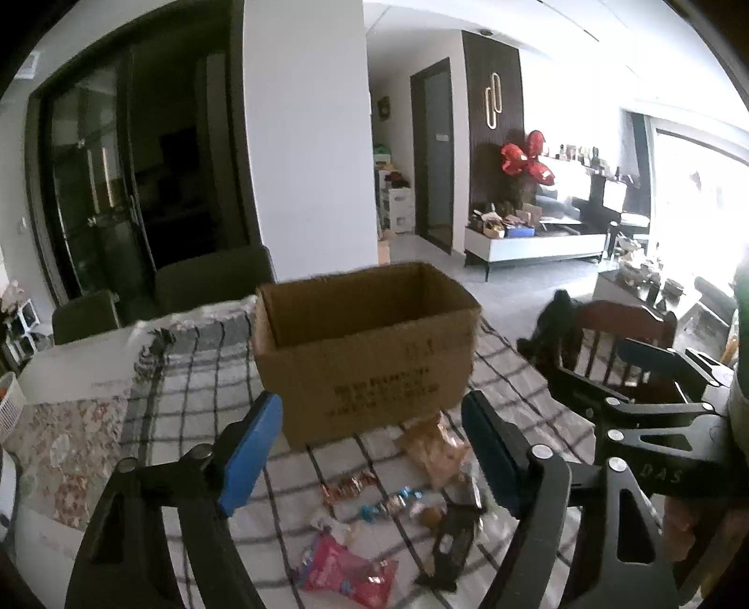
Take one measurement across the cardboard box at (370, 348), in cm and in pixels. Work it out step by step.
Actual size ≈ 20.0 cm
Edge pixels: (357, 271), (383, 425)
Apparent size = sqrt((383 - 357)^2 + (425 - 271)^2) = 156 px
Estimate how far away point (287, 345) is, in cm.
40.2
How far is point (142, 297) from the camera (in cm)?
133.7
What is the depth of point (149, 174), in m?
1.062
